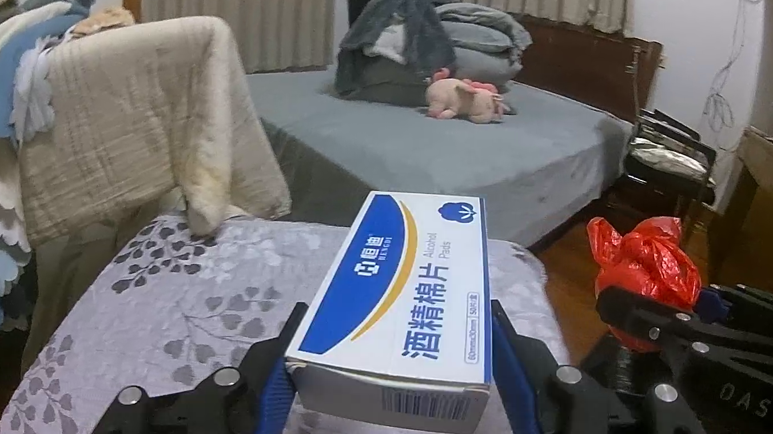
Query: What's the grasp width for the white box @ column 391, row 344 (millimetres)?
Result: 54
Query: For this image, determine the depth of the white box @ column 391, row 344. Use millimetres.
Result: 90
